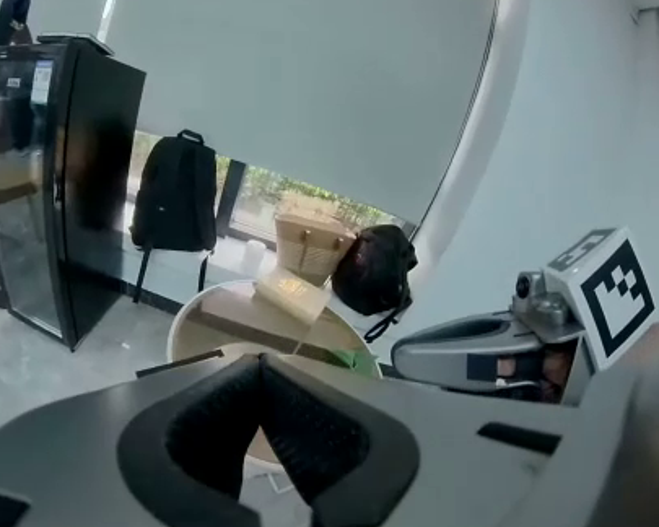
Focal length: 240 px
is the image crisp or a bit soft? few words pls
A bit soft and low-detail

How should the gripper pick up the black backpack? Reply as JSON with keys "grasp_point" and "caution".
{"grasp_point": "top carry handle", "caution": "lift slowly and keep the dangling straps from snagging"}

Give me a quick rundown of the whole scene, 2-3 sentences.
A wrist or gripper camera looks over dark jaws toward a small round table in a pale-walled room, with a tan box-like item on top and bags nearby. A black glass-door cabinet or fridge stands on the left, and a large pale blind covers most of the window with greenery showing below it. On the right there's a grey device with a black-and-white square marker attached.

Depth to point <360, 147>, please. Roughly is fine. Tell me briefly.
Around 110 centimeters.

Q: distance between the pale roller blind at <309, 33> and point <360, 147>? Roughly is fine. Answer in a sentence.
I'd say 57 centimeters.

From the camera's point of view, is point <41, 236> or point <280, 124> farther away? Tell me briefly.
Farther: point <280, 124>

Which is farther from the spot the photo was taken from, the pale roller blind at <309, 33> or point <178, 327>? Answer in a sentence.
The pale roller blind at <309, 33> is the farther one.

